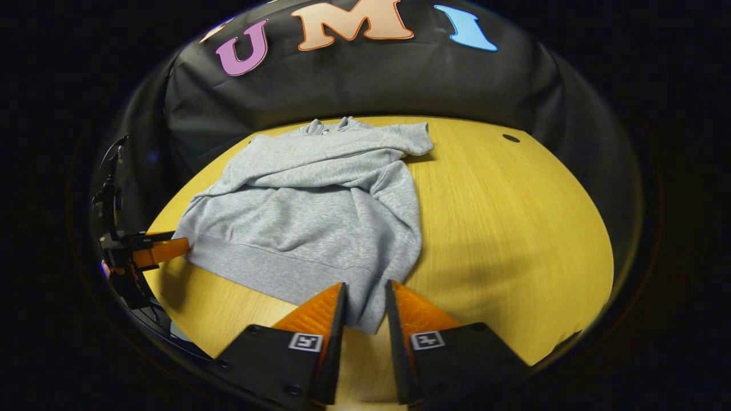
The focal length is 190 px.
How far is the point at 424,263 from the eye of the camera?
149 millimetres

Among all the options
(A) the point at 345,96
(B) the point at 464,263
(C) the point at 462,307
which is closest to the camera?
(C) the point at 462,307

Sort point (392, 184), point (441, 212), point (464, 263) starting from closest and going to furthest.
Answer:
point (464, 263) < point (441, 212) < point (392, 184)

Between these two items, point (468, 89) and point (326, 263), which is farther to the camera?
point (468, 89)

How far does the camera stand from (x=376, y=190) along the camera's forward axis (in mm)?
222

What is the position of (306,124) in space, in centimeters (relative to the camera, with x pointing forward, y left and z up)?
(54.3, 20.5, 33.4)

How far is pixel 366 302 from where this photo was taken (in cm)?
12.8

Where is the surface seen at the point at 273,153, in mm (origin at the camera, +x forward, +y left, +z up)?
(279, 162, 112)

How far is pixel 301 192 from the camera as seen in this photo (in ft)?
0.790

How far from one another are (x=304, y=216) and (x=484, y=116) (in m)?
0.650

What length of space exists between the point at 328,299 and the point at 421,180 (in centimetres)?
19.9

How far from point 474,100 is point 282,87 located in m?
0.653

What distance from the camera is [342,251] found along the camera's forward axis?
168 millimetres

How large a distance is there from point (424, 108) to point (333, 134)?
352 millimetres

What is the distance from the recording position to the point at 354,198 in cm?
21.3

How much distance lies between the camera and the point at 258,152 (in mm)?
282

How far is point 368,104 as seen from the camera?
497 mm

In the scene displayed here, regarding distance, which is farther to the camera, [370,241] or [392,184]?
[392,184]

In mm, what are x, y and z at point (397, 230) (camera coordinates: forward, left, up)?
(180, -31, -23)

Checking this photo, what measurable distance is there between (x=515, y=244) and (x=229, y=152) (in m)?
0.759

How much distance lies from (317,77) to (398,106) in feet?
0.972

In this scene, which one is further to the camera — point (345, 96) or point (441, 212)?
point (345, 96)

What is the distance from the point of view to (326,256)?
16.6 cm
